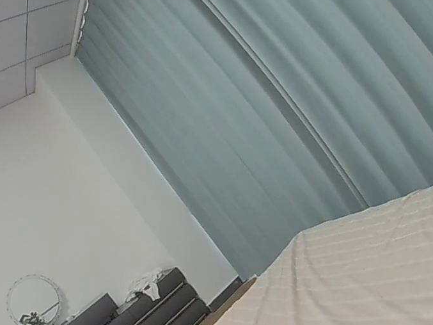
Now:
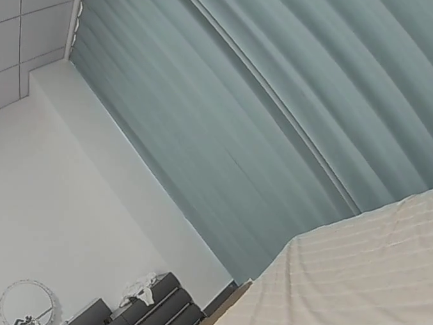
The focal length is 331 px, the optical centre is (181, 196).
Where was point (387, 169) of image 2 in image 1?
[393, 165]
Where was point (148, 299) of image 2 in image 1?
[153, 294]
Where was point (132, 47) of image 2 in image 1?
[138, 43]
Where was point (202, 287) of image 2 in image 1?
[207, 283]
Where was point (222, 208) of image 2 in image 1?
[228, 203]
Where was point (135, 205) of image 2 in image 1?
[141, 201]
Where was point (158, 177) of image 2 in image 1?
[164, 173]
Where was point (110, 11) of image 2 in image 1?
[117, 7]
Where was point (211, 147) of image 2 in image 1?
[217, 143]
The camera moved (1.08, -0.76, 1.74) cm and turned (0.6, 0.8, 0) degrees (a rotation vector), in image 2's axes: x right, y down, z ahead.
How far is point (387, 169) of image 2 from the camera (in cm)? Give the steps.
Match in image 1: (393, 165)
Lens distortion: too large to triangulate
Depth ≈ 150.8 cm
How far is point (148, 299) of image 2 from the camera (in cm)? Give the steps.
Match in image 1: (153, 294)
Lens distortion: small
Corrected for the turn = (153, 294) rotated by (-0.6, -0.8, 0) degrees = (148, 298)
Disparity in y = 298 - 299 = -1 px, too small to triangulate
Depth ≈ 280.3 cm
